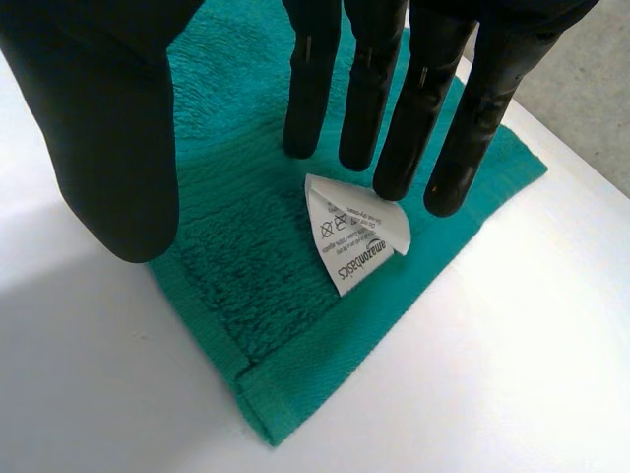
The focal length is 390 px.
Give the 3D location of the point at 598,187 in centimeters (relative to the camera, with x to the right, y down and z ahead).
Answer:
(38.0, -6.0, 50.7)

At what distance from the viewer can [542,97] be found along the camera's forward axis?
0.600 m

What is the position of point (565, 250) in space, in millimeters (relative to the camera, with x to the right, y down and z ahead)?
(188, 13, 285)

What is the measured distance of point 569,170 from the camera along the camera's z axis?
477 millimetres

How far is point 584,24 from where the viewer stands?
544mm

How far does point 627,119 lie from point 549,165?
223 mm

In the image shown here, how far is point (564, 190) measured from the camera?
1.318 ft

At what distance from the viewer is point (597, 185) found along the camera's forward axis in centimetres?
50.5

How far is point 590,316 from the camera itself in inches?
9.46

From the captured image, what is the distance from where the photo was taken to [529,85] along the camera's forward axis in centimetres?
60.4

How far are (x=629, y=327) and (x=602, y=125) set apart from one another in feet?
1.451

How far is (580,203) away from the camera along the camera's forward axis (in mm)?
399

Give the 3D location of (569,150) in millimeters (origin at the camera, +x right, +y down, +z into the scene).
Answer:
(391, -126, 583)

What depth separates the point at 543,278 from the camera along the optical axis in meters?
0.239
